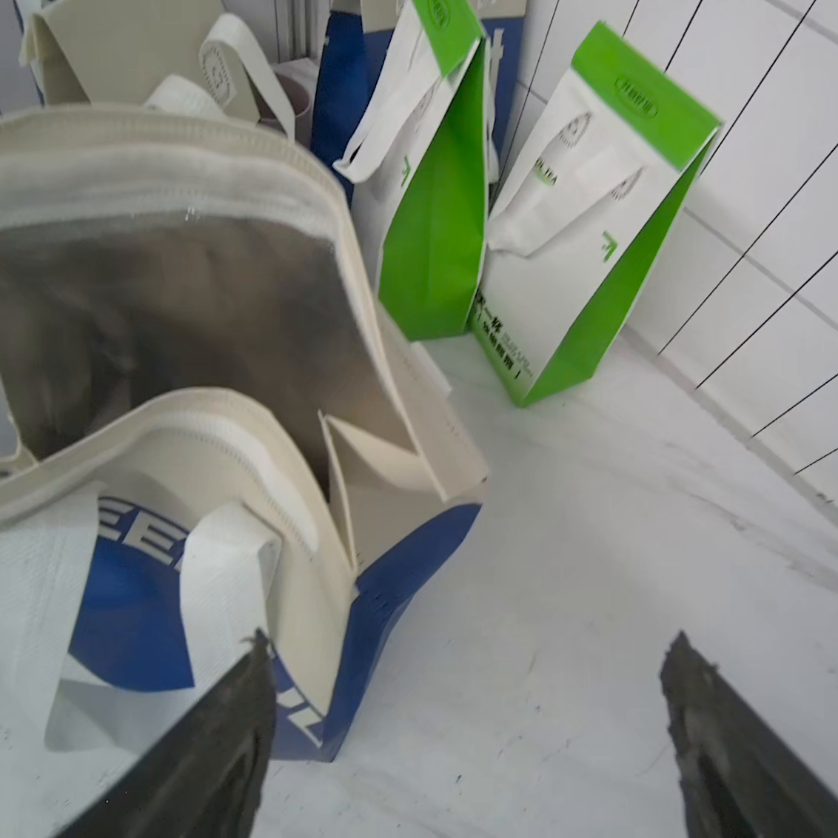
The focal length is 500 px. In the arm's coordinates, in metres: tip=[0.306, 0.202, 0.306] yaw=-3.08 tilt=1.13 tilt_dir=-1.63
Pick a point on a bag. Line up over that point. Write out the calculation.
Bag: pixel (608, 161)
Going straight down, the gripper lands at: (368, 760)
Gap right in the picture ~ 0.102 m
Gap up in the picture ~ 0.299 m
Picture right, in the arm's axes = (cos(yaw), sin(yaw)) = (cos(-3.08), sin(-3.08)) = (-0.998, -0.062)
Picture up, in the arm's axes = (-sin(yaw), cos(yaw)) = (0.062, -0.998)
Move = gap right * picture right + gap up * picture up = 0.102 * (-0.998, -0.062) + 0.299 * (0.062, -0.998) = (-0.083, -0.305) m
New position = tip + move = (0.306, 0.202) + (-0.083, -0.305) = (0.223, -0.103) m
Length of the move = sqrt((-0.083)**2 + (-0.305)**2) = 0.316 m
Lined up to begin with (within 0.02 m)? 0.316 >= 0.02, so no
